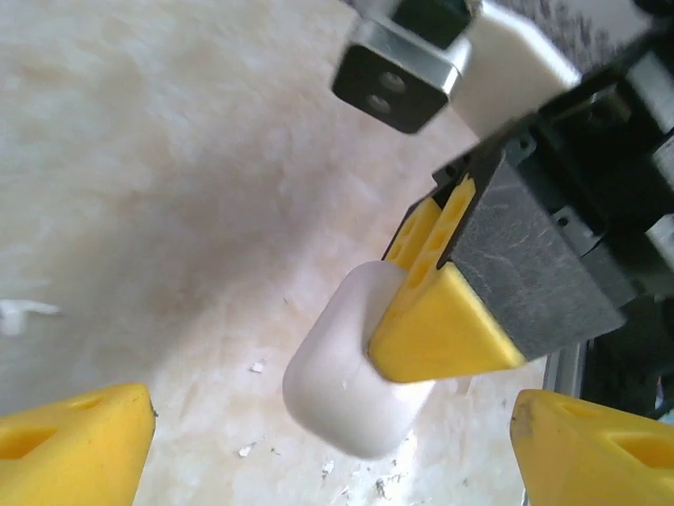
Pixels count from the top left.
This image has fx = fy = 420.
Question: What's the depth to the white charging case at pixel (337, 390)?
(A) 12.2 centimeters
(B) 26.6 centimeters
(C) 57.7 centimeters
Answer: (A) 12.2 centimeters

Question: What's the depth to the surface at (125, 39)?
(A) 36.8 centimeters
(B) 24.4 centimeters
Answer: (A) 36.8 centimeters

Question: What's the depth to the surface at (285, 216)?
(A) 48.2 centimeters
(B) 33.9 centimeters
Answer: (B) 33.9 centimeters

Question: What's the depth to the surface at (303, 419)?
(A) 12.6 centimeters
(B) 27.5 centimeters
Answer: (A) 12.6 centimeters

Question: What's the depth to the surface at (97, 377)?
(A) 24.3 centimeters
(B) 49.8 centimeters
(C) 34.8 centimeters
(D) 16.9 centimeters
Answer: (A) 24.3 centimeters

Question: What's the depth to the surface at (198, 324)?
(A) 52.8 centimeters
(B) 27.7 centimeters
Answer: (B) 27.7 centimeters

